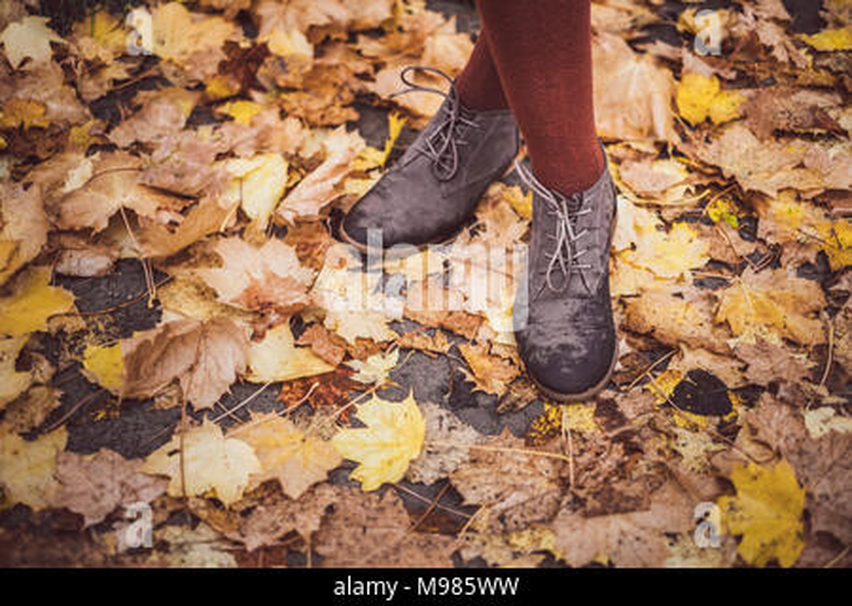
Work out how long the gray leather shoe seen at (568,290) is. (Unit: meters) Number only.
0.258
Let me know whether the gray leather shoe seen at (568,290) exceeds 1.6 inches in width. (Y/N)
Y
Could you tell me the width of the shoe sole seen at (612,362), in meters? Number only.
0.084
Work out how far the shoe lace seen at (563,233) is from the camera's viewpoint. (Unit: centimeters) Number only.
69.7
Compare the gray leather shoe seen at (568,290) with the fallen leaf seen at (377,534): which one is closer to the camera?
fallen leaf
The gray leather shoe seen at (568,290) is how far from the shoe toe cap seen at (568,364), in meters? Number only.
0.079
